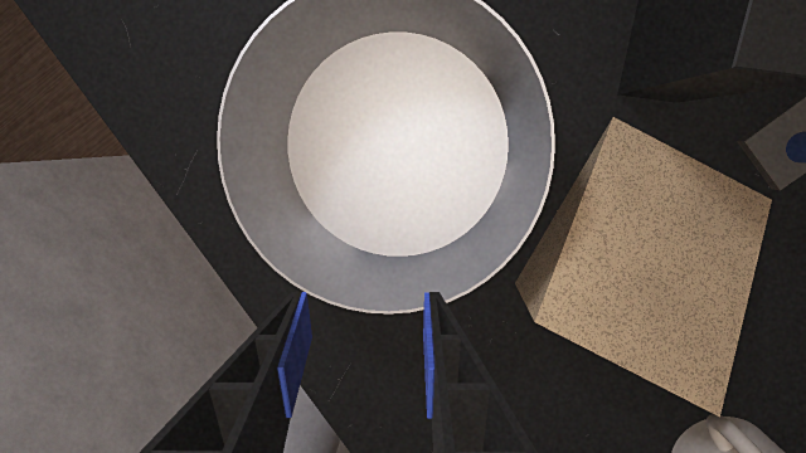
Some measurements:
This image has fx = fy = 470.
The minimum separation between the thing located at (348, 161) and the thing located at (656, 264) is 3.2 cm.
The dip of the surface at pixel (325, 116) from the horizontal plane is 0 deg.
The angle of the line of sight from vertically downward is 12 deg.
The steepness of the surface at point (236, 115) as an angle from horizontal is 89 deg.
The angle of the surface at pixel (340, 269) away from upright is 7 deg.
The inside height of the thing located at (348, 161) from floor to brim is 8.1 cm.
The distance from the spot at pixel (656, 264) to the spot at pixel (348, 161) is 20.7 cm.
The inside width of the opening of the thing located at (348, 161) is 17.1 cm.
